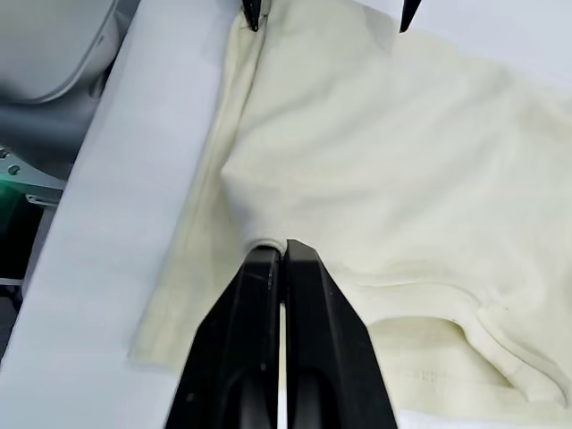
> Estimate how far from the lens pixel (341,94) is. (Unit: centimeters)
16.5 centimeters
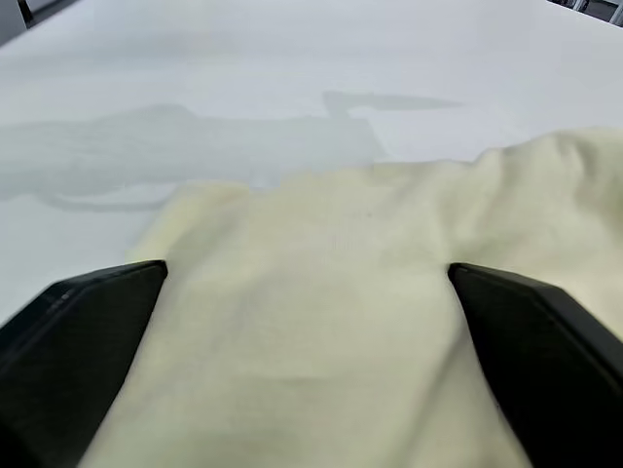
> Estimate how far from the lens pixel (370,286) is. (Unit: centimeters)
8.2 centimeters
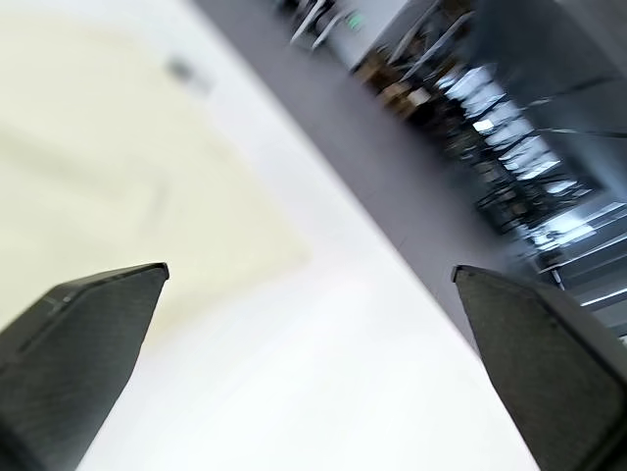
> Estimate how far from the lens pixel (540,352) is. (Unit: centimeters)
6.1 centimeters
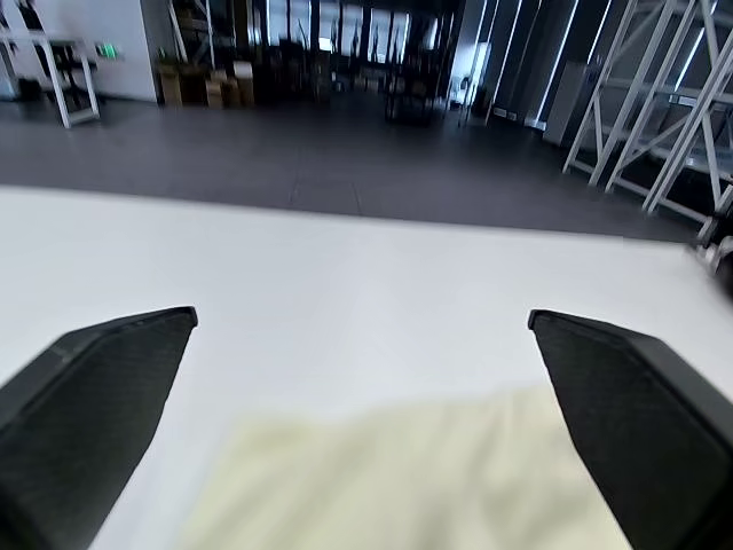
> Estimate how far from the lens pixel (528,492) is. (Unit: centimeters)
18.2 centimeters
